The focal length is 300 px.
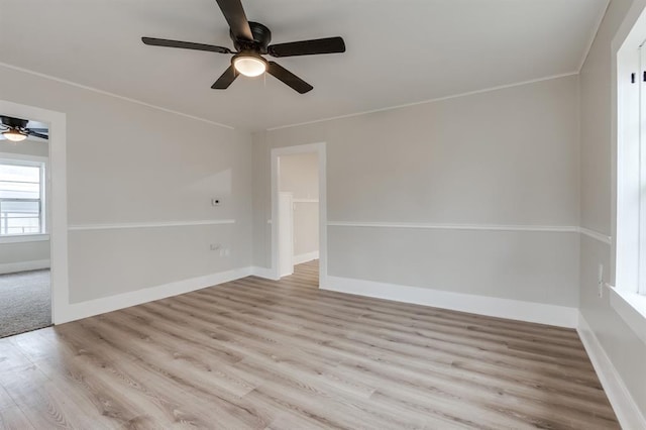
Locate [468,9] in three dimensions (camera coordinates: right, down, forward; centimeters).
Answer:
(96, -135, 195)

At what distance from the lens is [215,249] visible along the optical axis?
4641 mm

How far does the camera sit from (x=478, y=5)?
1.91 metres

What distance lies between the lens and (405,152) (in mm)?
3750

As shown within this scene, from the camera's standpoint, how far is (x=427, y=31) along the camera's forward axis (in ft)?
7.20

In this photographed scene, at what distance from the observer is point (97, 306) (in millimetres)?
3320

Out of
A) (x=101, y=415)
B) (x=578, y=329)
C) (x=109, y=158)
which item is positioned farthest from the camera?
(x=109, y=158)

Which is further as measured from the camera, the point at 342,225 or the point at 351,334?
the point at 342,225

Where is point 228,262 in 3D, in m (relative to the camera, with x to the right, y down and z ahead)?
(-1.54, 0.78, 4.85)

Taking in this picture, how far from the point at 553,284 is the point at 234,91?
387 centimetres

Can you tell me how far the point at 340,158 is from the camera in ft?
13.9

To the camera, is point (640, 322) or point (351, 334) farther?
point (351, 334)

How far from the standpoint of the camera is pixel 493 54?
8.25 feet

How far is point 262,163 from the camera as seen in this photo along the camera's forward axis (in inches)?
199

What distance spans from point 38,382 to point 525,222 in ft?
14.2

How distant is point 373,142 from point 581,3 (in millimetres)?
2339

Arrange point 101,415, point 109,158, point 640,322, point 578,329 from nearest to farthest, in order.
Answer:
point 640,322 < point 101,415 < point 578,329 < point 109,158

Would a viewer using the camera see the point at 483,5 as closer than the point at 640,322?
No

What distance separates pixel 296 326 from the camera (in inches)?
119

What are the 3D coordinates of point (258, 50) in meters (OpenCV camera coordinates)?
(-0.45, -1.16, 2.11)

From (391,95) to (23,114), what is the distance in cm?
372

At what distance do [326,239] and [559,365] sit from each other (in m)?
2.86

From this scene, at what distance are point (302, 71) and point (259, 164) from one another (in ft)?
8.31
